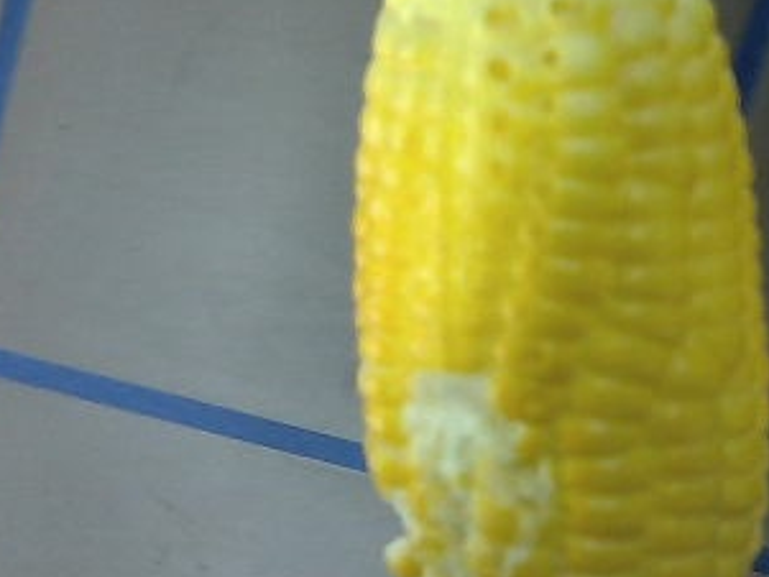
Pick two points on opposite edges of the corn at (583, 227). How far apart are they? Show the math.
Physical size ≈ 4.0 cm
Opposite edges: (355, 241), (753, 218)
Size in the image = √((753 − 355)² + (241 − 218)²) = 399 px
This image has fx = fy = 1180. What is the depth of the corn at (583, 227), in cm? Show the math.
Depth = focal length × physical size / size in the image = 1180 × 4.0 / 399 = 11.8 cm
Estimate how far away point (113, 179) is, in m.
0.39
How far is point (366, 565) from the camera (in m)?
0.41
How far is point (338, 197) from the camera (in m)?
0.39
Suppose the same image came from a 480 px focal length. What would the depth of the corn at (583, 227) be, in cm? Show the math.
Depth = focal length × physical size / size in the image = 480 × 4.0 / 399 = 4.8 cm
